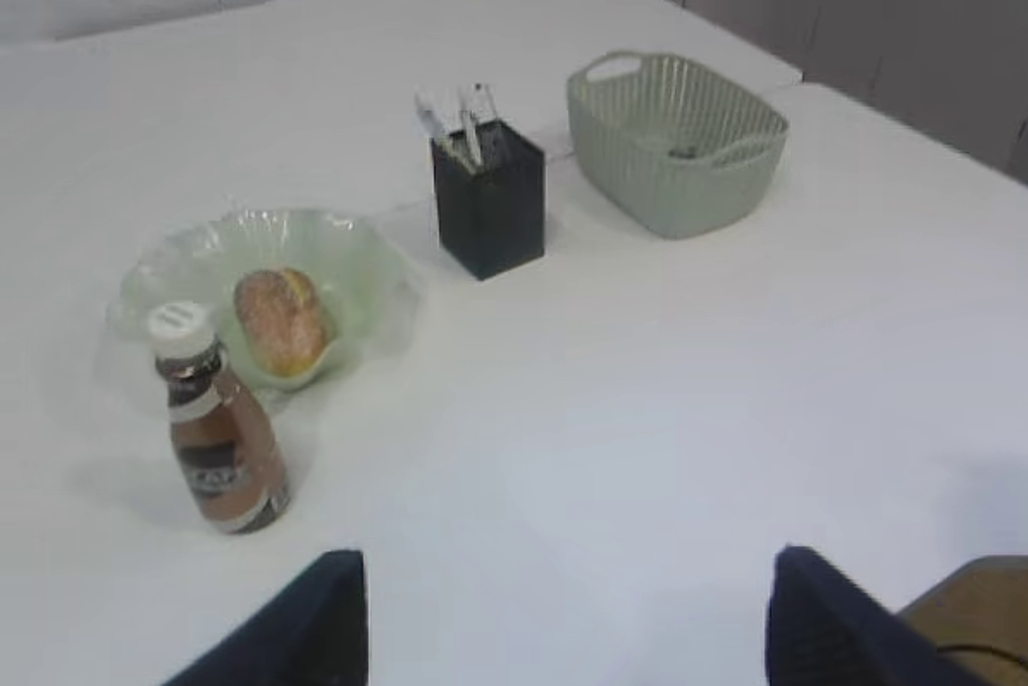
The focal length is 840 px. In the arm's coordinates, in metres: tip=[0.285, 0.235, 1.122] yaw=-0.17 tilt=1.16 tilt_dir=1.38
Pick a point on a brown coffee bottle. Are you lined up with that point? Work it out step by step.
Brown coffee bottle: at (224, 440)
Going straight down, the gripper lands: below the image
Offset right in the image ≈ -0.185 m
Offset up in the image ≈ 0.267 m
Image right, in the arm's axes = (cos(yaw), sin(yaw)) = (cos(-0.17), sin(-0.17)) = (0.986, -0.169)
Image up, in the arm's axes = (-sin(yaw), cos(yaw)) = (0.169, 0.986)
Move = offset right × image right + offset up × image up = -0.185 × (0.986, -0.169) + 0.267 × (0.169, 0.986) = (-0.137, 0.295) m
New position = tip + move = (0.285, 0.235) + (-0.137, 0.295) = (0.148, 0.530) m
Length of the move = √((-0.137)² + 0.295²) = 0.325 m
Lined up (within 0.02 m)? 0.325 ≥ 0.02, so no
